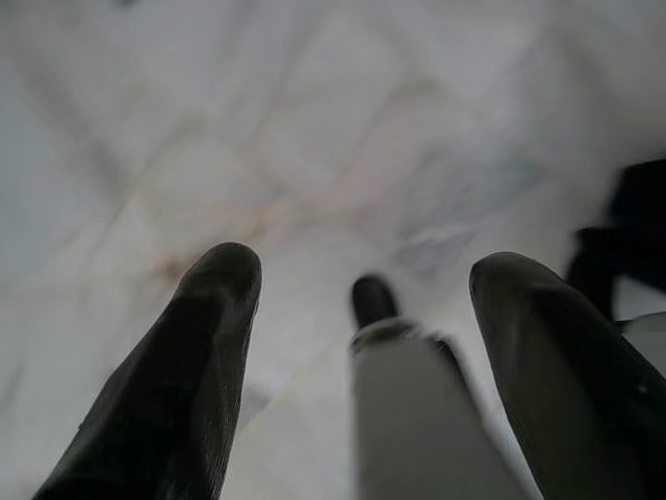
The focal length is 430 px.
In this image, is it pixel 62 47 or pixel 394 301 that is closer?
pixel 394 301

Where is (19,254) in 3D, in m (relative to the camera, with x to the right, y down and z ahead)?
(-0.557, 0.008, 0.733)

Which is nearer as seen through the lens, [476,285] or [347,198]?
[476,285]

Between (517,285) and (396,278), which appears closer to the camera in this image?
(517,285)

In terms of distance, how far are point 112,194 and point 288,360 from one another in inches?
15.42

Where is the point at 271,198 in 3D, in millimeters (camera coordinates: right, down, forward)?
(-102, -78, 643)

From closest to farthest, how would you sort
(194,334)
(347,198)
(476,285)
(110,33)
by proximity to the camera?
(194,334) < (476,285) < (347,198) < (110,33)

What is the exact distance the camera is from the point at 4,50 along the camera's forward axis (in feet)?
2.803

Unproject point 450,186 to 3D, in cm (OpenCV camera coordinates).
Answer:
(16.6, -9.3, 62.9)

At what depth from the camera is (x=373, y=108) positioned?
0.626 metres

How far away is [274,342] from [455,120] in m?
0.432

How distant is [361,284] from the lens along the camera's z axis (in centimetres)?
64.2

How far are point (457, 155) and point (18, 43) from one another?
900 millimetres

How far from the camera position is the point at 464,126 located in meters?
0.625

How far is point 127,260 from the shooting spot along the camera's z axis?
0.673m

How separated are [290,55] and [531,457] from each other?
65.3 centimetres

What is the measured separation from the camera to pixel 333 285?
0.648 m

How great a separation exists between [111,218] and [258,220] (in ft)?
0.809

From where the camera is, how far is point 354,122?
2.063 feet

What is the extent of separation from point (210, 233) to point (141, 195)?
133 mm

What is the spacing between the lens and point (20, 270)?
73.1 centimetres

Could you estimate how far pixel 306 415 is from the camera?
0.663 meters

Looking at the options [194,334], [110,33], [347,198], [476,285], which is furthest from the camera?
[110,33]
